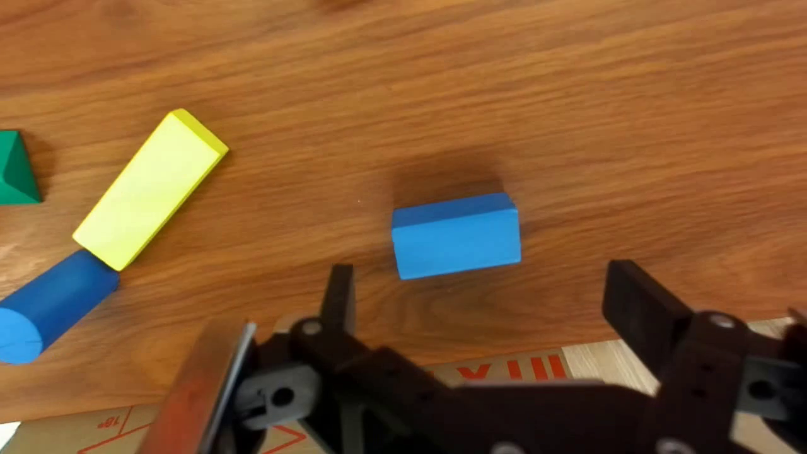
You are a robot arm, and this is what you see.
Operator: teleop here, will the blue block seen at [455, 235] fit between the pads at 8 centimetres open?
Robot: yes
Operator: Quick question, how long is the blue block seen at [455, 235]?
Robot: about 5.9 centimetres
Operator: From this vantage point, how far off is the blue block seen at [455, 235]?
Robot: about 21.8 centimetres
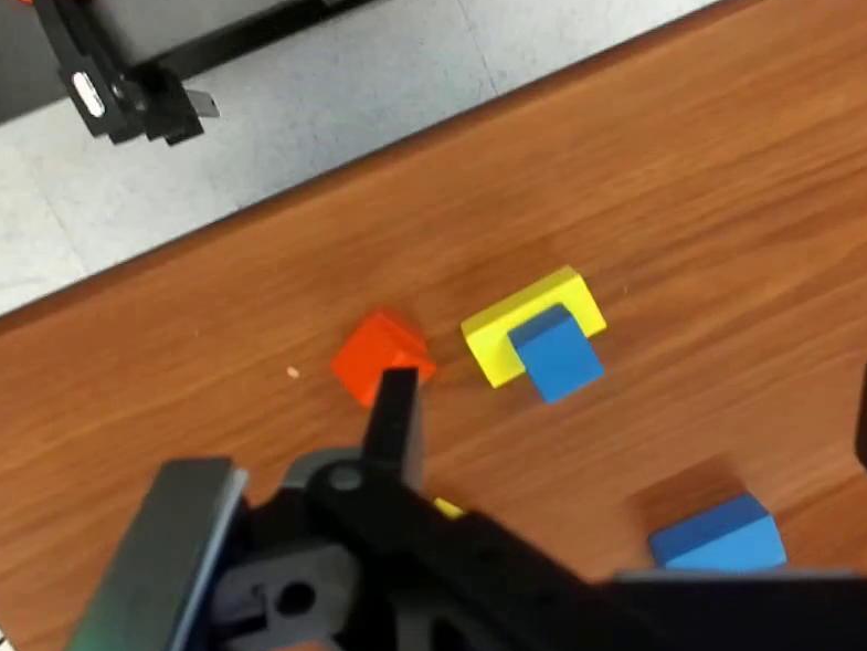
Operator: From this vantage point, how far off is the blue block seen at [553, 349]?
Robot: about 34.6 centimetres
